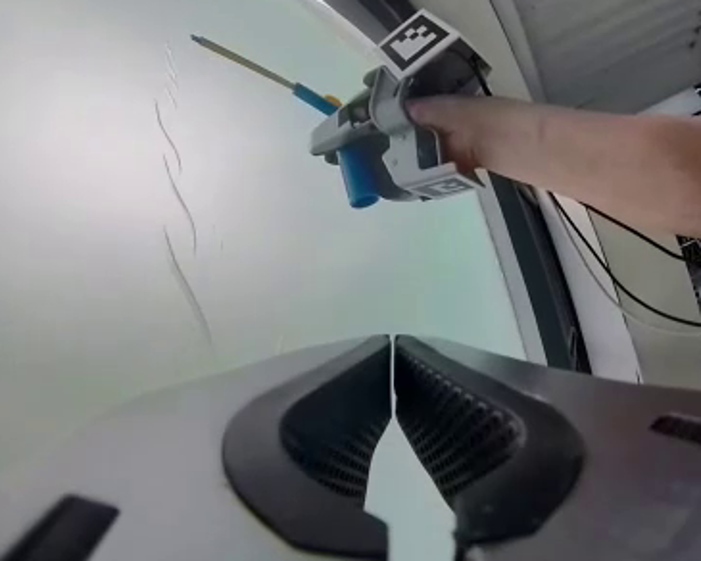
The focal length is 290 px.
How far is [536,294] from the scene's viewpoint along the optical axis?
0.76 m

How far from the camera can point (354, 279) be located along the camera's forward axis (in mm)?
322

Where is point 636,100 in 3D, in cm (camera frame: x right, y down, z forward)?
(310.5, -173.5, 181.9)

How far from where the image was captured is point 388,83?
206mm

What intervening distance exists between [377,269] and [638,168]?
0.28 meters

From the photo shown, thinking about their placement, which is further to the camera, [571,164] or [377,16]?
[377,16]

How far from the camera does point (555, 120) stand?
15.6 centimetres

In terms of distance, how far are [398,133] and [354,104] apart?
6.3cm

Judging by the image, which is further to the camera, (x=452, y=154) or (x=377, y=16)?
(x=377, y=16)

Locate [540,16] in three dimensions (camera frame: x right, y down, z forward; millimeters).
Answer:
(1141, -1531, 1030)

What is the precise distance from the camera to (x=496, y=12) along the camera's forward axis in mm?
882

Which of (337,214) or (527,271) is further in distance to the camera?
(527,271)

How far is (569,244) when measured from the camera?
1391 millimetres

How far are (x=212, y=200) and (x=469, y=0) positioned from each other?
4.461 feet

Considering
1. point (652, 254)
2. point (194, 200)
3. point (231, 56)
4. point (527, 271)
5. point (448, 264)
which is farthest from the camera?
point (652, 254)

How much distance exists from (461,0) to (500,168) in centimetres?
124.0

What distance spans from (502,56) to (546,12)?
20.94 inches

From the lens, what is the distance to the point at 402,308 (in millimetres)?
376

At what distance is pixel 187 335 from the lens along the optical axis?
19.1 centimetres

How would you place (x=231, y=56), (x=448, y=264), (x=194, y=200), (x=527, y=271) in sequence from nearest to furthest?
(x=194, y=200), (x=231, y=56), (x=448, y=264), (x=527, y=271)

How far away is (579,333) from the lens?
1.36 metres

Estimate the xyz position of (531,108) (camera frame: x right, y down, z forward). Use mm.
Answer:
(137, -125, 167)

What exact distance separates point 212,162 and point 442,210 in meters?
0.46
